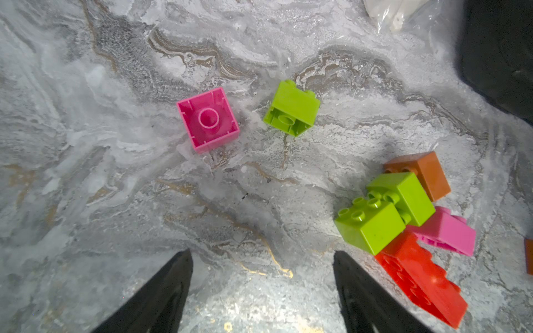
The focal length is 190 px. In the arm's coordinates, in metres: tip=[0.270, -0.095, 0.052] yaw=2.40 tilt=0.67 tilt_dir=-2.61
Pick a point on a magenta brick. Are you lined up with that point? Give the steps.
Magenta brick: pixel (206, 112)
Where the gripper would land, going straight down: (249, 240)
Error right in the image ≈ -0.032 m
Error up in the image ≈ 0.083 m
Image right, in the arm's axes = (cos(yaw), sin(yaw)) = (cos(2.40), sin(2.40)) = (-0.737, 0.675)
Image up, in the arm's axes = (-sin(yaw), cos(yaw)) = (-0.675, -0.737)
Move = error right × image right + error up × image up = -0.032 × (-0.737, 0.675) + 0.083 × (-0.675, -0.737) = (-0.032, -0.083) m
New position = tip + move = (0.270, -0.095) + (-0.032, -0.083) = (0.238, -0.178) m
Distance to move = √((-0.032)² + (-0.083)²) = 0.089 m
Lined up (within 0.02 m)? 0.089 ≥ 0.02, so no
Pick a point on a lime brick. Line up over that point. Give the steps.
Lime brick: pixel (398, 189)
Where the gripper would land, going straight down: (249, 240)
Error right in the image ≈ 0.101 m
Error up in the image ≈ 0.034 m
Image right, in the arm's axes = (cos(yaw), sin(yaw)) = (cos(2.40), sin(2.40)) = (-0.737, 0.675)
Image up, in the arm's axes = (-sin(yaw), cos(yaw)) = (-0.675, -0.737)
Move = error right × image right + error up × image up = 0.101 × (-0.737, 0.675) + 0.034 × (-0.675, -0.737) = (-0.097, 0.043) m
New position = tip + move = (0.270, -0.095) + (-0.097, 0.043) = (0.173, -0.052) m
Distance to move = √((-0.097)² + 0.043²) = 0.106 m
Lined up to begin with (within 0.02 m)? 0.106 ≥ 0.02, so no
